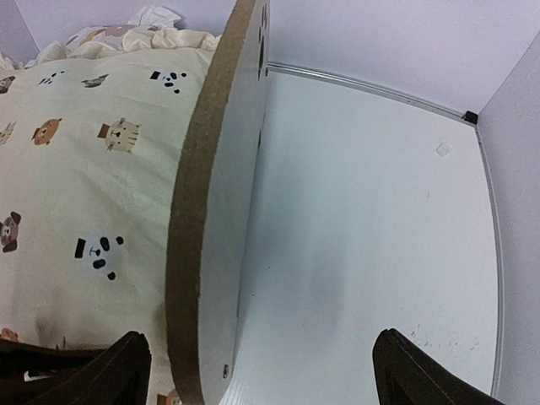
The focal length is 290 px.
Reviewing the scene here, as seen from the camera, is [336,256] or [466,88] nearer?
[336,256]

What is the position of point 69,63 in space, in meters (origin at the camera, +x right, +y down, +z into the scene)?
(-0.222, -0.159, 0.252)

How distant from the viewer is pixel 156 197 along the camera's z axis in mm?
175

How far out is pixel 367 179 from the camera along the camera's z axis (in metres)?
0.407

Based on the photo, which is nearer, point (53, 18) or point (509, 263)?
point (509, 263)

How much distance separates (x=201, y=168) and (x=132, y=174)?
4.14 inches

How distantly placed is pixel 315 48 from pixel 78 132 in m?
0.459

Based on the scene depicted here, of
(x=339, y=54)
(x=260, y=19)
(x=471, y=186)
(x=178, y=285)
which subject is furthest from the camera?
(x=339, y=54)

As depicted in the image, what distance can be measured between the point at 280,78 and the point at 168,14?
0.259 m

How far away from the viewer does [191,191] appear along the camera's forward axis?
0.093 meters

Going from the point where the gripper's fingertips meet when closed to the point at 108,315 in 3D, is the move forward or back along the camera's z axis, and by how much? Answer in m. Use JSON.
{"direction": "forward", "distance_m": 0.044}

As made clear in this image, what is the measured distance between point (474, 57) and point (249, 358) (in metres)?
0.614

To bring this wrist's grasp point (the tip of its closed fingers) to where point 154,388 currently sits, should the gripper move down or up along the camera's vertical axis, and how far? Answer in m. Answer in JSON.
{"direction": "down", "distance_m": 0.055}

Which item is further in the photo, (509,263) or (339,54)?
(339,54)

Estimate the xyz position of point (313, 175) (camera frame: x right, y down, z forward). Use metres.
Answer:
(0.069, -0.038, 0.405)

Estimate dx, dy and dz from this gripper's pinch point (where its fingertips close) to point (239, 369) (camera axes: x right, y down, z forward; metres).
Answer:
(-0.027, 0.134, 0.193)

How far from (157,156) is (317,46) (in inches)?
17.06

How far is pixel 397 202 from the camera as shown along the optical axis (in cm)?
39.1

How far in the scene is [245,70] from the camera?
0.144 metres

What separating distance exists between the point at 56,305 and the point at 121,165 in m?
0.100

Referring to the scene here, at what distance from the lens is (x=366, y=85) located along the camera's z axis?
1.699 feet

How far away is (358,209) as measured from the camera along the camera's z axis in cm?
38.3

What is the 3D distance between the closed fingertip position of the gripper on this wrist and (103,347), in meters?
0.103

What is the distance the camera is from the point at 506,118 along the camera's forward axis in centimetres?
40.4

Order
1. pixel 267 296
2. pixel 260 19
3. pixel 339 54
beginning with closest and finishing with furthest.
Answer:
1. pixel 260 19
2. pixel 267 296
3. pixel 339 54

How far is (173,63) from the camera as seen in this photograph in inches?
9.90

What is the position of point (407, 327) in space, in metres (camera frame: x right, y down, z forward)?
(0.179, 0.156, 0.311)
